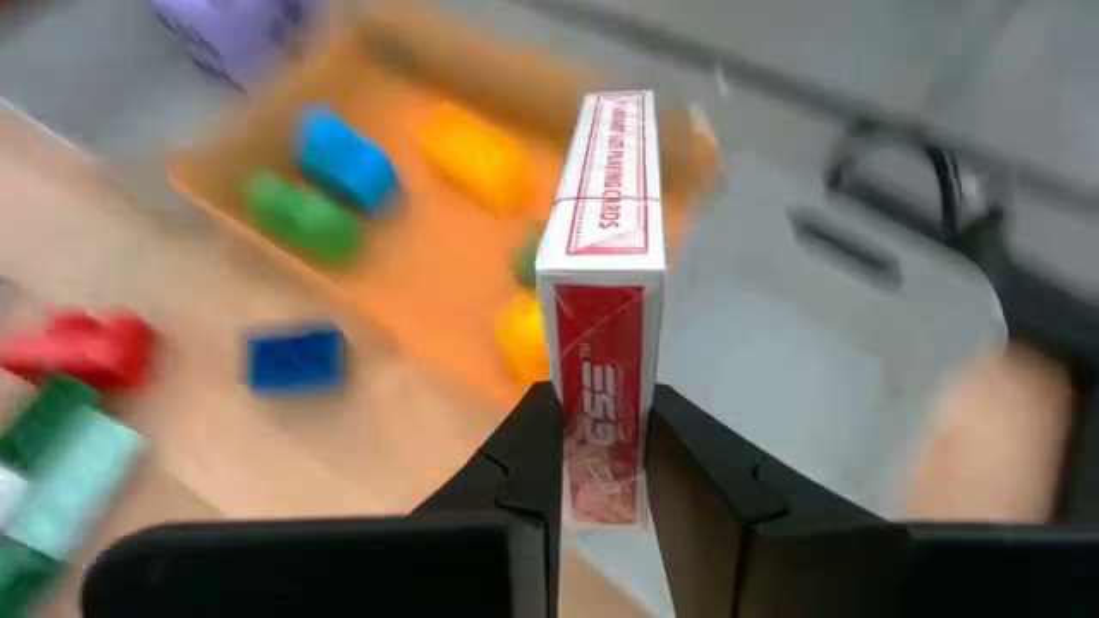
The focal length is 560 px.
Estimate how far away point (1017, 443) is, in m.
0.290
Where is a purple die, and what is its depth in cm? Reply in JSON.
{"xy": [237, 35], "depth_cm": 34.7}
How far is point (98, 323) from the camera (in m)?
0.304
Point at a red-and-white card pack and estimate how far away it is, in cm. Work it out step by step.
Location: (601, 251)
Endpoints: (541, 308), (660, 308)
Apparent size = 660 - 541 = 119 px
True size: about 1.7 cm
Distance from the camera = focal length * true size / apparent size = 560 * 1.7 / 119 = 8.0 cm
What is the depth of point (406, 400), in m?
0.307
